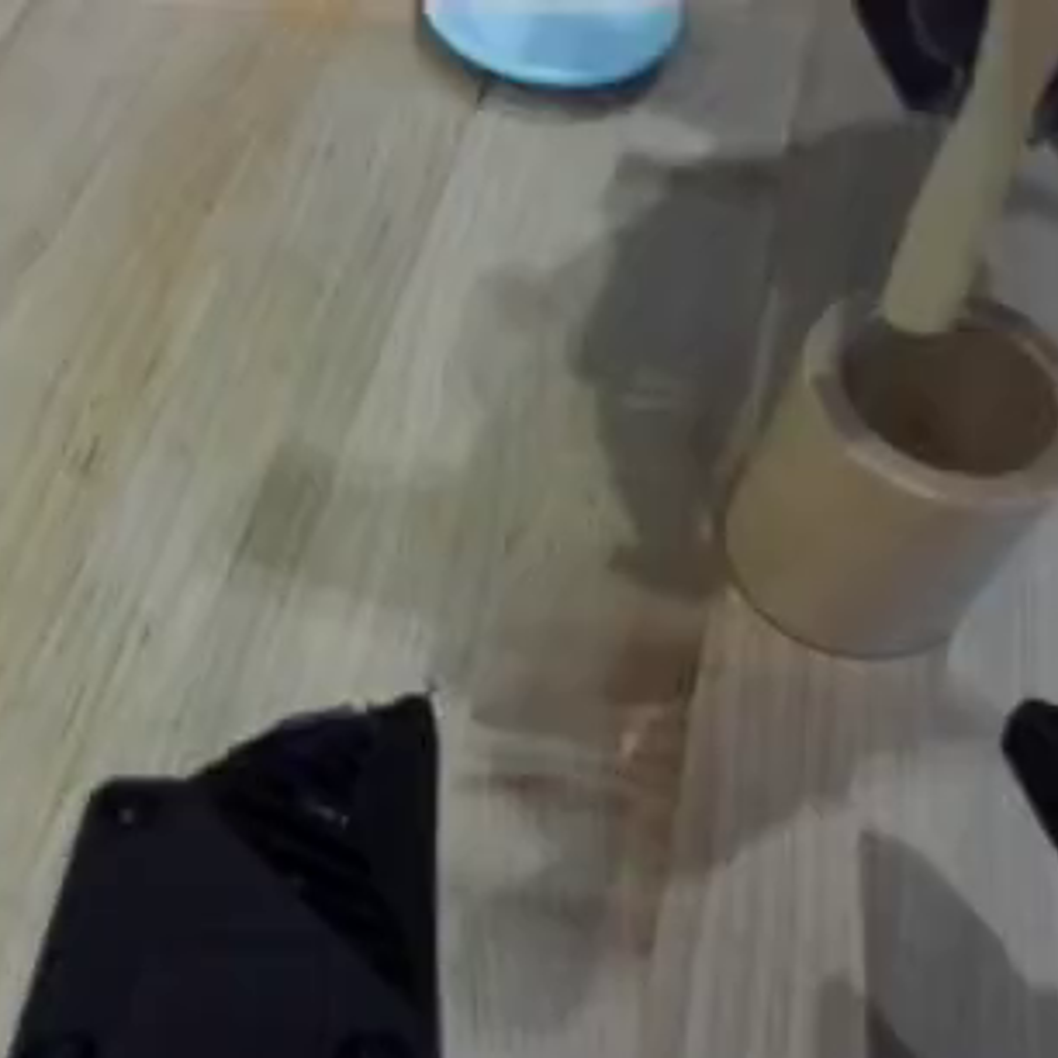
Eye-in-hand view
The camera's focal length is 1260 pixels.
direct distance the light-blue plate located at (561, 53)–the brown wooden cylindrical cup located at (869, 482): 20.2 cm
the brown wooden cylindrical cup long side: 8.0 cm
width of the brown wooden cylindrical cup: 5.5 cm
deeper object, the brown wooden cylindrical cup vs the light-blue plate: The light-blue plate
